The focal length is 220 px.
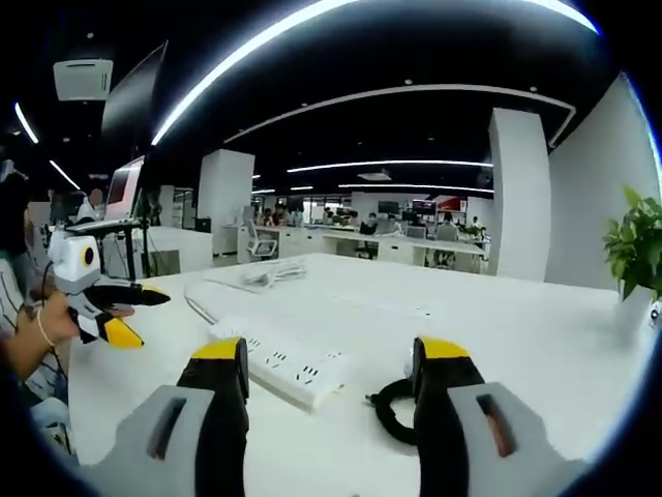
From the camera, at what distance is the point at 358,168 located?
4648 mm

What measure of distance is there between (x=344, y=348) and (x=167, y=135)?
17.137 ft

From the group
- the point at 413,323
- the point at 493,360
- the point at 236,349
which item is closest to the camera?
the point at 236,349

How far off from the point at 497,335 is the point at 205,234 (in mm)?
2412

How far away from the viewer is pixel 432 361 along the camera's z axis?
0.259 feet

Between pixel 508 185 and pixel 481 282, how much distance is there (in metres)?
1.946

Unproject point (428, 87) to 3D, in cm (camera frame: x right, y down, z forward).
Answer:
(117.5, -189.5, 189.5)

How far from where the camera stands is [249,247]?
3372 mm

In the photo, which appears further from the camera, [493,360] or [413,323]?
[413,323]

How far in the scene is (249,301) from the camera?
46.6 centimetres

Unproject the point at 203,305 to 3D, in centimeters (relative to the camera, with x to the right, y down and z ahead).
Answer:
(-27.7, 13.0, 40.6)

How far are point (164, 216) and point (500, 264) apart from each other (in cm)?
653.9

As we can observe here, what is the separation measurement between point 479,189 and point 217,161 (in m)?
6.027

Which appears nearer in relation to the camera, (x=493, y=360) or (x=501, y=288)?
(x=493, y=360)

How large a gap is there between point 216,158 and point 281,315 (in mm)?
4980

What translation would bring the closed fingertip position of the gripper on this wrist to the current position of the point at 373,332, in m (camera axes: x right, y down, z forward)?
(0.066, 0.098, 0.232)

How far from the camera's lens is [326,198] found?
15.936 ft

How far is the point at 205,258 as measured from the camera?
2046 millimetres

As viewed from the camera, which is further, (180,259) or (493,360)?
(180,259)

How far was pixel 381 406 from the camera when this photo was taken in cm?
16.9

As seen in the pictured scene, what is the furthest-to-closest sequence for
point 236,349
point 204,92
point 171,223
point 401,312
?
point 171,223, point 204,92, point 401,312, point 236,349

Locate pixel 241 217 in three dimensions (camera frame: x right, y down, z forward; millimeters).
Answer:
(-1843, -586, 4250)

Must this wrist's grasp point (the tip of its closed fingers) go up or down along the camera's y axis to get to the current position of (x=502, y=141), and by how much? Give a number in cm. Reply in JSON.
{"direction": "up", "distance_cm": 127.4}

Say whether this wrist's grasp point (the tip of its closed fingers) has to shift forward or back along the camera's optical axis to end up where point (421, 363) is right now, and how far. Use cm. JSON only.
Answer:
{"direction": "back", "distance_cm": 4.6}

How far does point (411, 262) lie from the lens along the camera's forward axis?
91.44 inches

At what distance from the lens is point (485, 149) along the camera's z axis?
3055 mm

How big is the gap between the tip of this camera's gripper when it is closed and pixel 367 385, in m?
0.151
